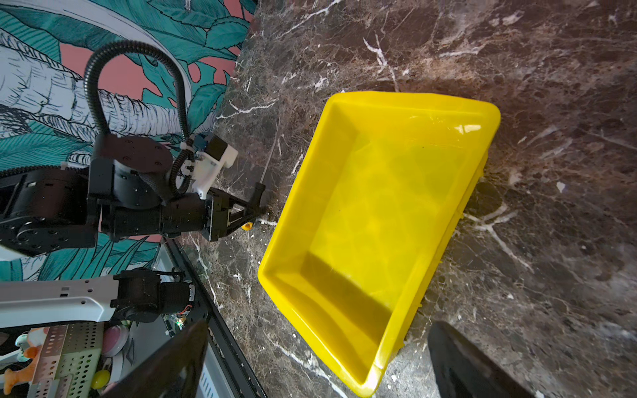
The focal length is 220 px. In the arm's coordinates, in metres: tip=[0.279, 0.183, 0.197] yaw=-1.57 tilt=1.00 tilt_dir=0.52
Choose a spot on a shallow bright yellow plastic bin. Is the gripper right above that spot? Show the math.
Shallow bright yellow plastic bin: at (390, 171)
Going straight down, the gripper lands at: (398, 313)
Error right in the image ≈ -0.012 m
Error up in the image ≈ 0.149 m
Image right, in the arm's axes = (cos(yaw), sin(yaw)) = (cos(-1.57), sin(-1.57)) = (0.001, -1.000)
Image up, in the arm's axes = (-sin(yaw), cos(yaw)) = (1.000, 0.001)
Move = error right * image right + error up * image up = -0.012 * (0.001, -1.000) + 0.149 * (1.000, 0.001) = (0.149, 0.012) m
New position = tip + move = (0.279, 0.183) + (0.149, 0.012) = (0.428, 0.195) m
Distance to move = sqrt(0.149^2 + 0.012^2) = 0.149 m
Lined up (within 0.02 m)? 0.149 >= 0.02, so no
